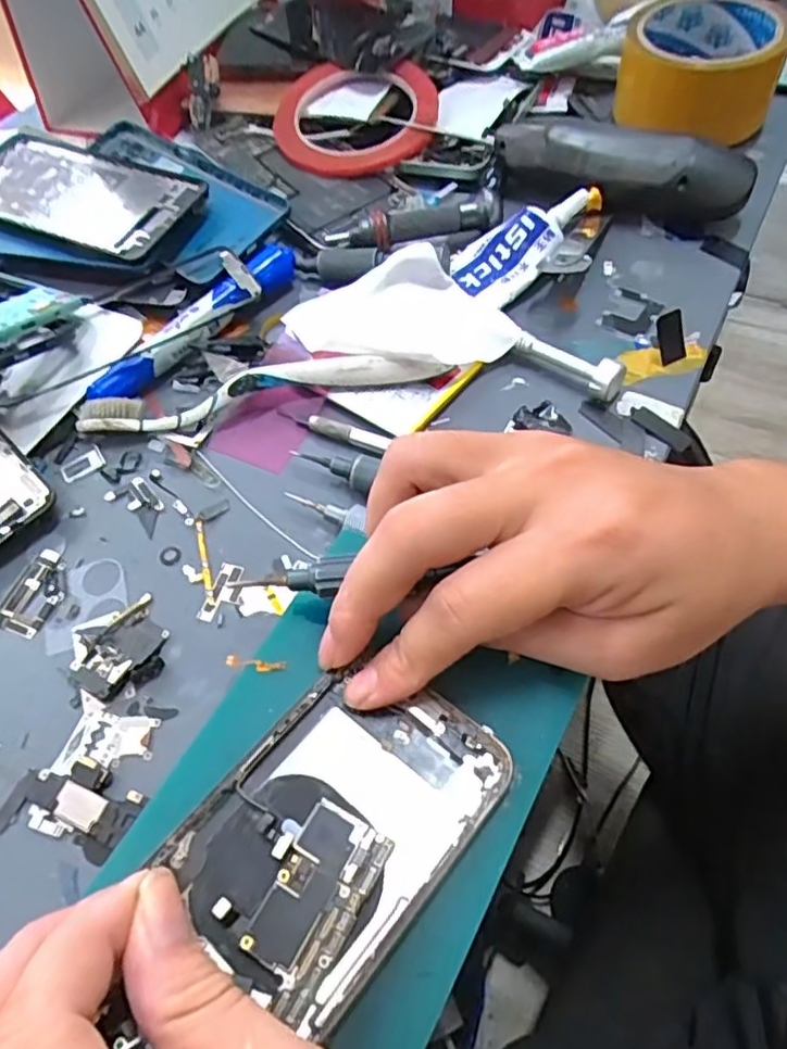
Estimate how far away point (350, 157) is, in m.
0.441
